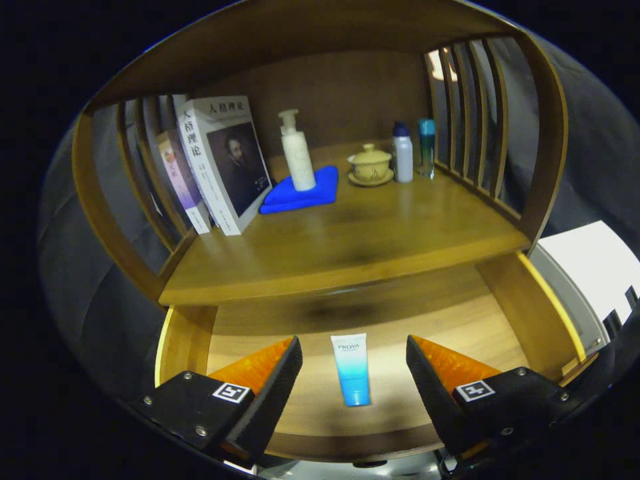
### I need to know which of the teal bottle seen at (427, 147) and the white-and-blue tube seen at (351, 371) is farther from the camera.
the teal bottle

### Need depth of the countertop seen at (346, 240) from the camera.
~0.272m

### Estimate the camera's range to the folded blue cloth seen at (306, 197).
~0.364m

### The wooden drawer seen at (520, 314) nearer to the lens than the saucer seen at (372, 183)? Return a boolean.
true

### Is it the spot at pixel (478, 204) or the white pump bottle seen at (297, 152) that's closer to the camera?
the spot at pixel (478, 204)

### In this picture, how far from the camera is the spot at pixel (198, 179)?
~0.281m

